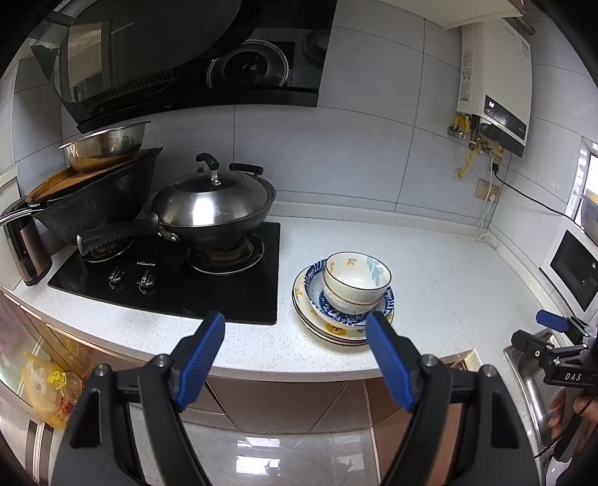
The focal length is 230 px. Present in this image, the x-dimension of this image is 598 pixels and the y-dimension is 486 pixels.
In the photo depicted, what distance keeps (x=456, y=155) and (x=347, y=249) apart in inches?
22.49

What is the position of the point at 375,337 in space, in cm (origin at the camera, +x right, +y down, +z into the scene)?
(4.0, 4.3, 10.4)

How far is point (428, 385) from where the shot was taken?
60mm

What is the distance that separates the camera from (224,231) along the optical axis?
1.316ft

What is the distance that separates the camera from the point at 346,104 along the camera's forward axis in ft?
1.866

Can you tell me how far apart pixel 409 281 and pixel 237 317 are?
0.420 metres

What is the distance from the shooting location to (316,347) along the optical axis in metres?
0.369

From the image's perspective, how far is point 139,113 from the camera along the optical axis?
487 millimetres

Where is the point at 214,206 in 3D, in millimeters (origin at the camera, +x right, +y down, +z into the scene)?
(-151, -83, 402)

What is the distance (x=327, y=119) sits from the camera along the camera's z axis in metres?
0.596

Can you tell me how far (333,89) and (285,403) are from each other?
2.761ft

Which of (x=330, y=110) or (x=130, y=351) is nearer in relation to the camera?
(x=130, y=351)

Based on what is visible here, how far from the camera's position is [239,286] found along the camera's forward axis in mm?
466

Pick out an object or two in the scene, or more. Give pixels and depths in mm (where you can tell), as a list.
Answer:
- water heater (493,104)
- lidded wok (213,203): 404 mm
- black gas hob (179,277): 468 mm
- blue-patterned dish (387,303): 378 mm

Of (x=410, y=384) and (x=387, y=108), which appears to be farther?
(x=387, y=108)

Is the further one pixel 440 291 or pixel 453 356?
pixel 440 291

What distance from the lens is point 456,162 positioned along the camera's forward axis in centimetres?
65.8

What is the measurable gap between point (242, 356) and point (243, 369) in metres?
0.024
